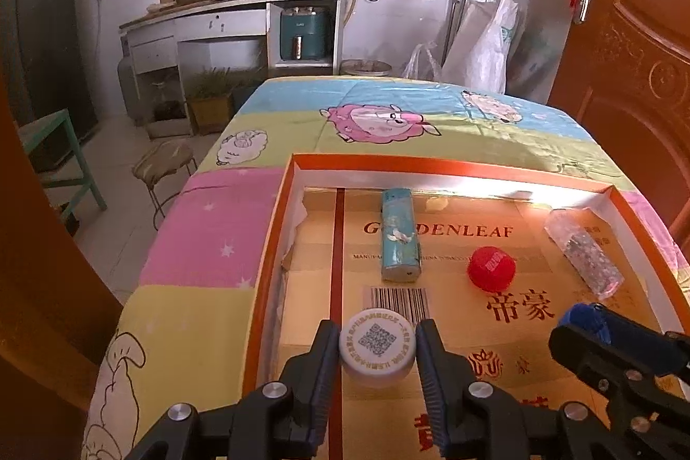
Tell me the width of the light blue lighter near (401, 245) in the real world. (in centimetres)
2.1 centimetres
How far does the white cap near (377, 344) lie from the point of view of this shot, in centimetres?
11.4 centimetres
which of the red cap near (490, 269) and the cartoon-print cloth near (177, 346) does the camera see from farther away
the red cap
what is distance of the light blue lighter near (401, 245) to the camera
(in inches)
7.5 inches
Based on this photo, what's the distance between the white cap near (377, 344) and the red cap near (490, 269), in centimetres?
9.8 centimetres
